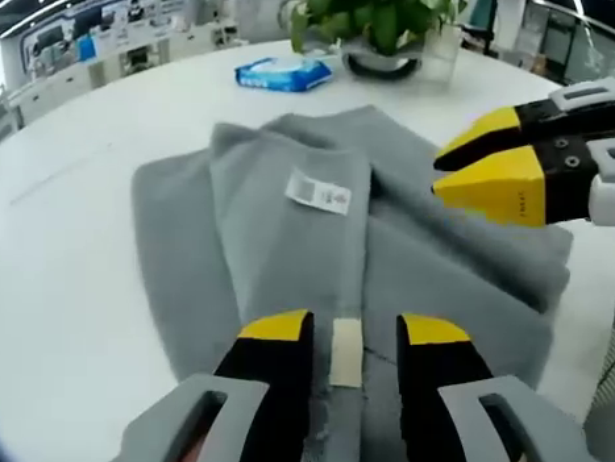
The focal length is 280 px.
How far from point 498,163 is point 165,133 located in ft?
1.317

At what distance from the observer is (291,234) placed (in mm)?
184

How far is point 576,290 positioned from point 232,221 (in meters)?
0.283

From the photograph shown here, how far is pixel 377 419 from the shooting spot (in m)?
0.109

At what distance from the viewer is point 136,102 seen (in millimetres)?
477

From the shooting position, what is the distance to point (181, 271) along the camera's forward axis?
18.8 centimetres

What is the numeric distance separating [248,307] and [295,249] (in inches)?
1.89

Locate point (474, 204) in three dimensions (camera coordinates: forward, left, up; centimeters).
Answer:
(9.5, -6.5, 0.9)

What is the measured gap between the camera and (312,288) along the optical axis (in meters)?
0.160

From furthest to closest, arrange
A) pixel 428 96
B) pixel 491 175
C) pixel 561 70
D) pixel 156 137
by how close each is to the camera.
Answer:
pixel 561 70
pixel 428 96
pixel 156 137
pixel 491 175

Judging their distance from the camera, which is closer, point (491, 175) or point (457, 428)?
point (457, 428)

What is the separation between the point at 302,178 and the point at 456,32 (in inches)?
20.31

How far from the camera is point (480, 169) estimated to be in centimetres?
9.0

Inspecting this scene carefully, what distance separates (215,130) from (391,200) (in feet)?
0.580

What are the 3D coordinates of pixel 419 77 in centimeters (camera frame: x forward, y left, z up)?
(52.2, -24.4, 34.4)

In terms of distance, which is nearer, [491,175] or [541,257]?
[491,175]

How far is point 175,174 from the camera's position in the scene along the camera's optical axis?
0.892 ft

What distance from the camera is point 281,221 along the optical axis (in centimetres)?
19.1

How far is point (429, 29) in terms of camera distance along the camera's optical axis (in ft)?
1.275

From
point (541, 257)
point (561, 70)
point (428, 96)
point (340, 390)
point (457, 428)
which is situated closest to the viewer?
point (457, 428)

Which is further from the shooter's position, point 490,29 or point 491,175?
point 490,29

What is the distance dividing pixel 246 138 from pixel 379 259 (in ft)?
0.546

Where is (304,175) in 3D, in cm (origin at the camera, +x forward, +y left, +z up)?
(22.1, 0.2, 4.4)
